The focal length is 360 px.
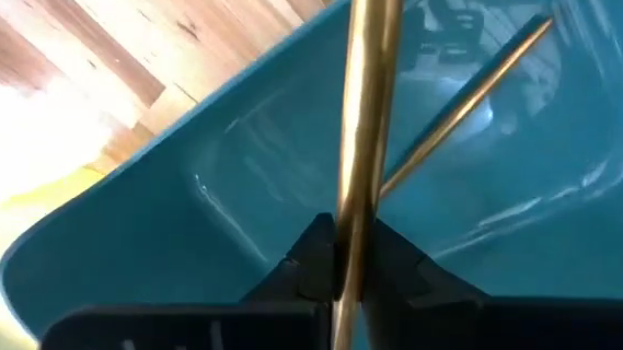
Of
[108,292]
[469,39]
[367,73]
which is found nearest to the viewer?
[367,73]

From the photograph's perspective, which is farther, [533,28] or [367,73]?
[533,28]

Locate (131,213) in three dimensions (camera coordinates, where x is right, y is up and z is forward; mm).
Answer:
(-88, -19, 173)

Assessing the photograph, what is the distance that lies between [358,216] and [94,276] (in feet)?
0.40

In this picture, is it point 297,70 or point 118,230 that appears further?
point 297,70

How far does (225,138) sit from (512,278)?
0.599ft

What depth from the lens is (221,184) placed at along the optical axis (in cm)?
23.5

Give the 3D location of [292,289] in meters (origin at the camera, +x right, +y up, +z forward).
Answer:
(-0.003, -0.020, 0.062)

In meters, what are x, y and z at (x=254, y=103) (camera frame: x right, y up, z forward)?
(-0.033, 0.042, 0.204)

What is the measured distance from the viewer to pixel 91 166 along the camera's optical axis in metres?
0.26

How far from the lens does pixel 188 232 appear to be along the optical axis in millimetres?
215

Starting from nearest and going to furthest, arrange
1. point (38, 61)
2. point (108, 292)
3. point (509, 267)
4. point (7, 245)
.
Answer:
1. point (108, 292)
2. point (509, 267)
3. point (38, 61)
4. point (7, 245)

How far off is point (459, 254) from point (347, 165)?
18.1 cm

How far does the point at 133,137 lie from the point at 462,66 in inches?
8.19

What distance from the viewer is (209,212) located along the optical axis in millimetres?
241

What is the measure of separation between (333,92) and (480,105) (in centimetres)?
7.9

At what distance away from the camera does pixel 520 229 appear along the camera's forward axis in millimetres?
212

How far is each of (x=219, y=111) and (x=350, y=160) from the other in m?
0.15

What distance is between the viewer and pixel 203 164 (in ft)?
0.75

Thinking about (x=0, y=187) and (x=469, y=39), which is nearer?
(x=469, y=39)

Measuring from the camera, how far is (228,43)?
0.19m

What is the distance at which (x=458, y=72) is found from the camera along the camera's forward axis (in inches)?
7.16

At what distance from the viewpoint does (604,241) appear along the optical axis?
177 millimetres
